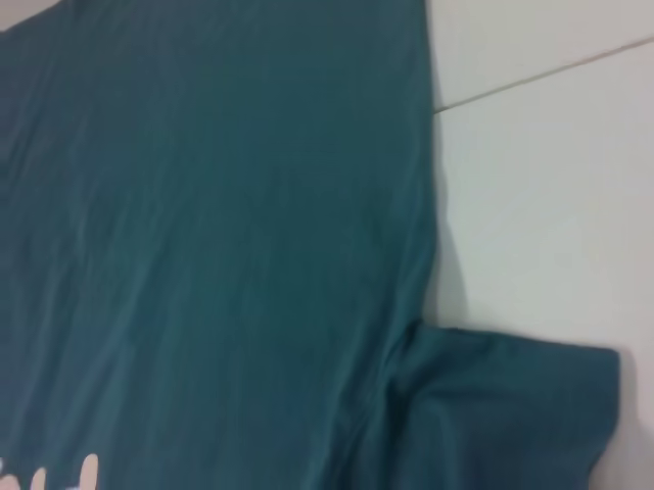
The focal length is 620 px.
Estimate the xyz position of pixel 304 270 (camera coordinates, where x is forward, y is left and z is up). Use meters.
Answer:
(0.310, 0.015, -0.011)

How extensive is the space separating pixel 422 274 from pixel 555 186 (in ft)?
0.228

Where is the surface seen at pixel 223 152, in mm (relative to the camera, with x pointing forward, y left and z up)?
(388, 69, 60)

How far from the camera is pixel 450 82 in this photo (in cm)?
33.0

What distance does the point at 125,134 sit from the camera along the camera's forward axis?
1.475ft

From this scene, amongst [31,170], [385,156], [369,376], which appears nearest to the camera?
[369,376]

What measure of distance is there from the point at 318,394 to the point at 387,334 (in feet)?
0.135

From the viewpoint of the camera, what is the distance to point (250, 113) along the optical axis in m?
0.395

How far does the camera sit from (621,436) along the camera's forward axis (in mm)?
211

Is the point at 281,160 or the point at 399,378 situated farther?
the point at 281,160

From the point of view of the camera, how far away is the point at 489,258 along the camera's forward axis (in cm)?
26.7

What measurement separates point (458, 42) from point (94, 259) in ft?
0.837

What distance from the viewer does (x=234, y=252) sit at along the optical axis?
33.9 cm

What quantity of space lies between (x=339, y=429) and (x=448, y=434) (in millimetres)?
45

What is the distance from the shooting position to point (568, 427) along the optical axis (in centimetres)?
21.7

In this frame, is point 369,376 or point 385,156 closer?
point 369,376

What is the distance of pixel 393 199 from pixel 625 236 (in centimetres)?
10.6

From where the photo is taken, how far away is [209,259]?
34.5 cm

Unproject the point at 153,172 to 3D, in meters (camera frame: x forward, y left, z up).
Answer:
(0.412, 0.119, 0.050)

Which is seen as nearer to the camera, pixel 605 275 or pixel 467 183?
pixel 605 275

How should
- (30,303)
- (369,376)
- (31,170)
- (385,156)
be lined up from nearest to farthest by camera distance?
(369,376) → (385,156) → (30,303) → (31,170)

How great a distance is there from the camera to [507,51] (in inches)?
12.70

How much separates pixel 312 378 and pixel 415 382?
51mm
